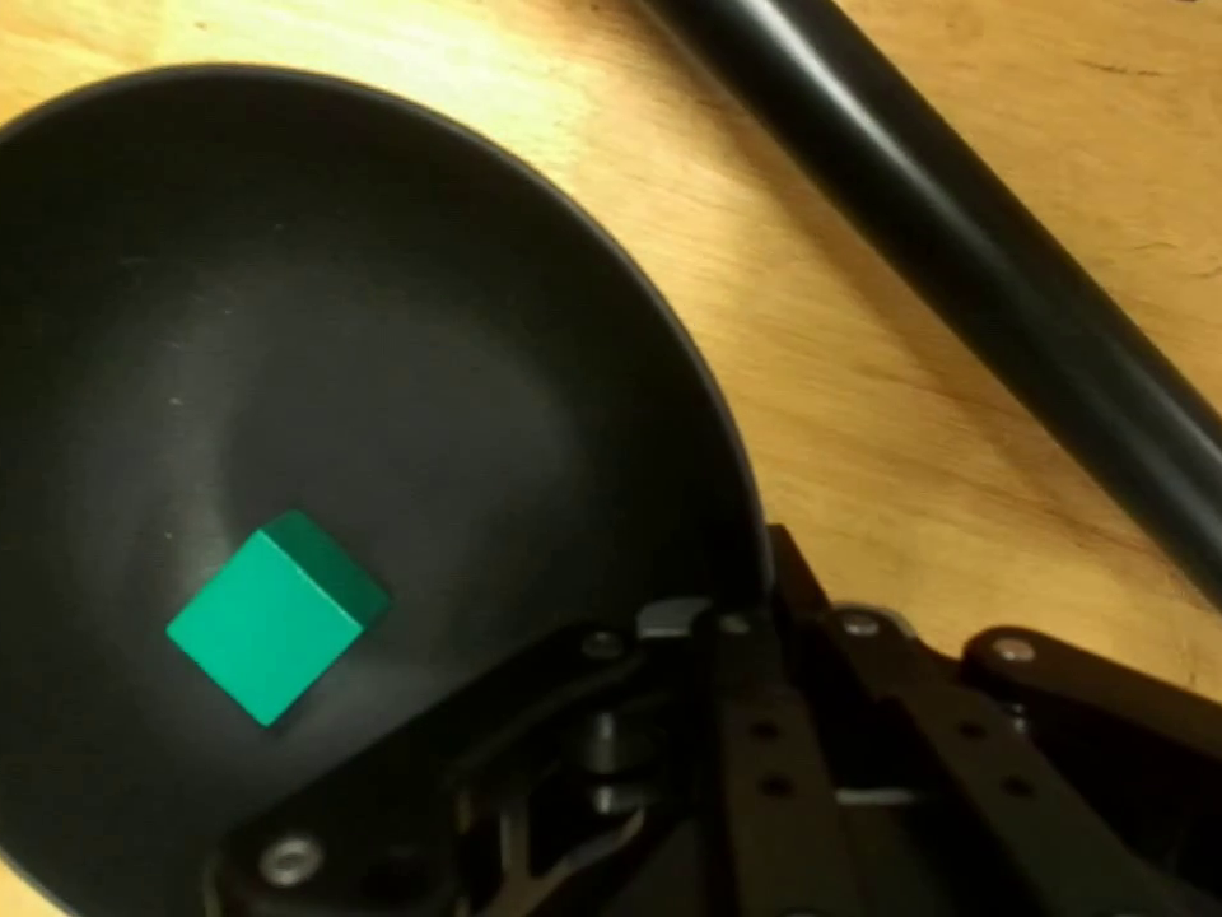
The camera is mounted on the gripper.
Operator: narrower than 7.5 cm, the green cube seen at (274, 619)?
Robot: yes
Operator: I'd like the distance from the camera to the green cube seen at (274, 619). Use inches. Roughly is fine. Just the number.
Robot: 8
